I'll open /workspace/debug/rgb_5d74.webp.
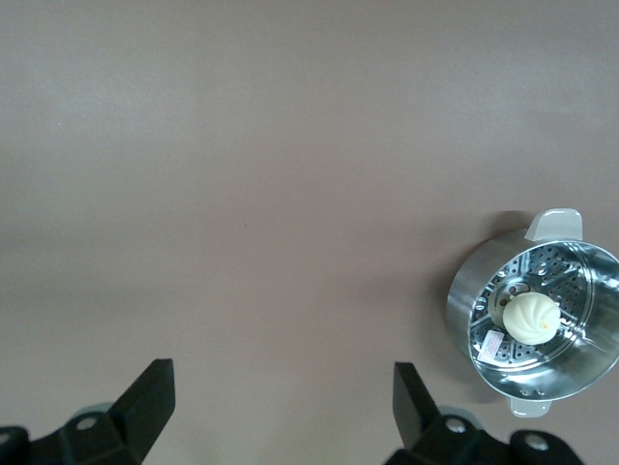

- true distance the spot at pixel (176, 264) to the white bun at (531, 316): 0.525 m.
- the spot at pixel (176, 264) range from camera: 0.541 m.
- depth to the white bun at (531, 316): 0.546 m.
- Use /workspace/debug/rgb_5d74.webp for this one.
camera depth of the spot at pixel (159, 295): 0.551 m.
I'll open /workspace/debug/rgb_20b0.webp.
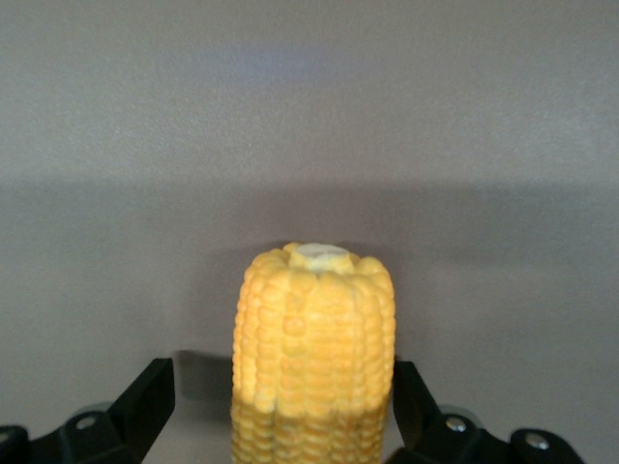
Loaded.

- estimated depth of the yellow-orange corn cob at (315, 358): 0.101 m.
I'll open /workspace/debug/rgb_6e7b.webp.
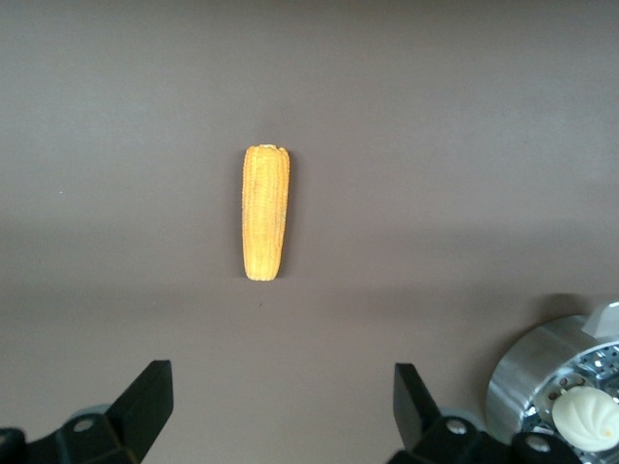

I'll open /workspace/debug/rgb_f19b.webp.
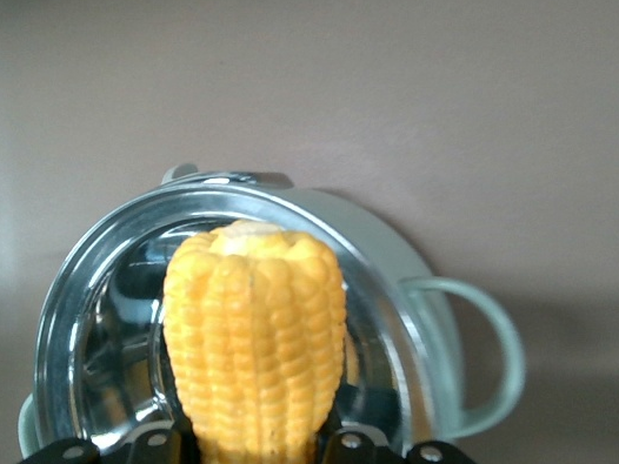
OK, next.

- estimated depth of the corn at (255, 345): 0.107 m.
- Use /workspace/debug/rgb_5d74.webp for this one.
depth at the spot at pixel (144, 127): 0.496 m.
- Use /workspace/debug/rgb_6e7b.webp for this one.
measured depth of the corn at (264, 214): 0.414 m.
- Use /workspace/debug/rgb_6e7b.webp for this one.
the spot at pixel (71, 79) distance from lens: 0.430 m.
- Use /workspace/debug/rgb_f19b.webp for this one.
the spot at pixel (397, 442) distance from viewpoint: 0.206 m.
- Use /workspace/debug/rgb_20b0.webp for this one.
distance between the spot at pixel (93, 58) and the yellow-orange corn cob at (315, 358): 0.128 m.
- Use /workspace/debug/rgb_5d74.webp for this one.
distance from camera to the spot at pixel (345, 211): 0.539 m.
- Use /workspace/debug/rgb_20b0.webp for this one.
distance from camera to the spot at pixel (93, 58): 0.132 m.
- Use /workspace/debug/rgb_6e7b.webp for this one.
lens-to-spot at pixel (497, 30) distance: 0.429 m.
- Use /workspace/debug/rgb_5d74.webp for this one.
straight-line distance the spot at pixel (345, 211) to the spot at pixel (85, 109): 0.373 m.
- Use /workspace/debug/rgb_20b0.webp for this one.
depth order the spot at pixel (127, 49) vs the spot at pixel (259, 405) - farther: The spot at pixel (127, 49).
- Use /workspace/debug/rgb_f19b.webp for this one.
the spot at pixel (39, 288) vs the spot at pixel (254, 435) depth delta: 0.326 m.
